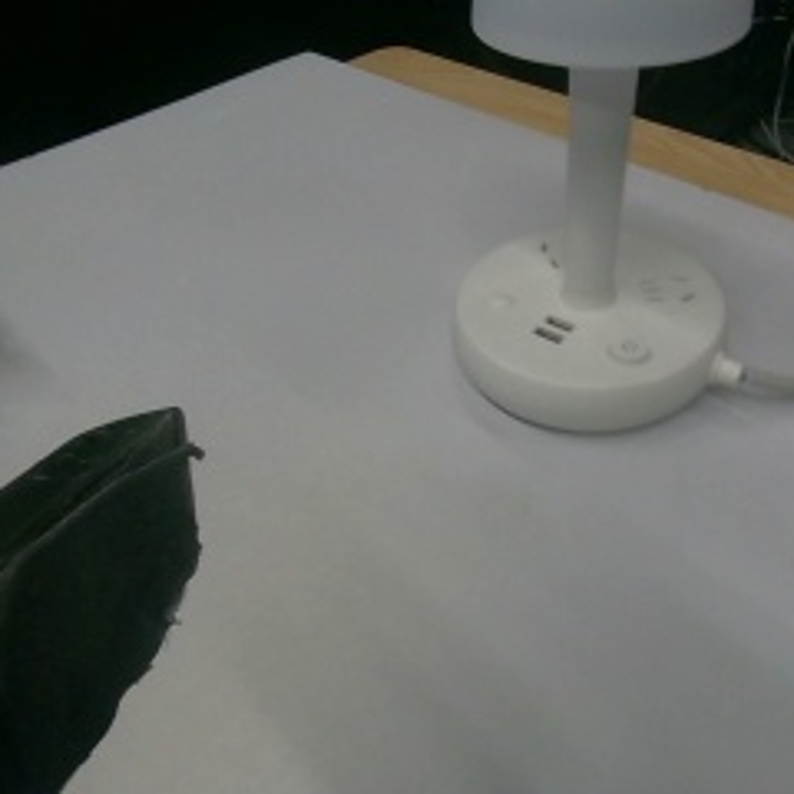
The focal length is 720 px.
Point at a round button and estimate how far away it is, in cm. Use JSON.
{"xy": [626, 349], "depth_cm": 28.5}
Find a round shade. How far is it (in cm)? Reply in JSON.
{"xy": [580, 34], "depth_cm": 20.1}
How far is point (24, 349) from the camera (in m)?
0.357
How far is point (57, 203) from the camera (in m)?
0.465
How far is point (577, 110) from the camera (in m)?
0.250
